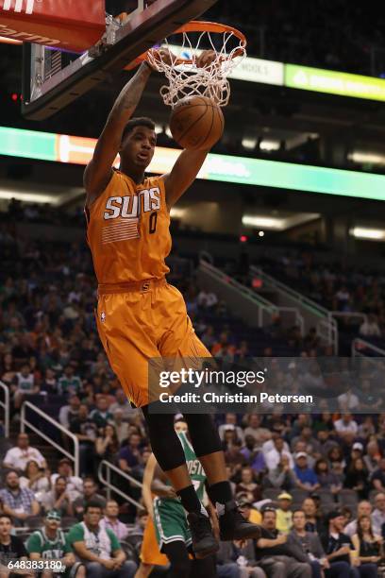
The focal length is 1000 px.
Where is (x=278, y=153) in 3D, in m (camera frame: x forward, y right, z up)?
(21.81, 1.88, 2.95)

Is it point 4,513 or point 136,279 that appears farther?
point 4,513

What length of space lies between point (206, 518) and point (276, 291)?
2010 centimetres

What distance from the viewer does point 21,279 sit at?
1950cm

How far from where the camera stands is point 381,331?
76.5 feet

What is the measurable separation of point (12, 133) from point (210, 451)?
12.7 meters

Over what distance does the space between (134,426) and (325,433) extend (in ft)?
10.5

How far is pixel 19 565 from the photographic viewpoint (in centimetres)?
889

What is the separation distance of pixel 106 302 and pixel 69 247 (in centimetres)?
1756

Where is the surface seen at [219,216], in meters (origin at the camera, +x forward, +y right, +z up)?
(29.53, 0.79, 2.13)

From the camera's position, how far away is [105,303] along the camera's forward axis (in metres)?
5.51

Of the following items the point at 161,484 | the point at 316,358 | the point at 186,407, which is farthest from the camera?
the point at 316,358

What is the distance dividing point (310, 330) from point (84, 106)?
25.2 feet

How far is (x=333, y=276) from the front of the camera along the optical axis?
26.3 m

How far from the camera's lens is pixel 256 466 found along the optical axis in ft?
43.8

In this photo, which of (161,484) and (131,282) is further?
(161,484)

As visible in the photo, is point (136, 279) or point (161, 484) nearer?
point (136, 279)

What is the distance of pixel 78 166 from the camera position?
69.2ft

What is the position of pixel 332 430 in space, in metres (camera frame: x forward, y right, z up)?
(15.91, 2.23, -2.24)

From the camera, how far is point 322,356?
64.7 ft

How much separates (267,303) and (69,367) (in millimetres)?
8958

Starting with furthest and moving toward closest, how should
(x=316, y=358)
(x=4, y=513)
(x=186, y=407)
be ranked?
1. (x=316, y=358)
2. (x=4, y=513)
3. (x=186, y=407)

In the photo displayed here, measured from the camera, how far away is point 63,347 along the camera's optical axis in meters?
16.5
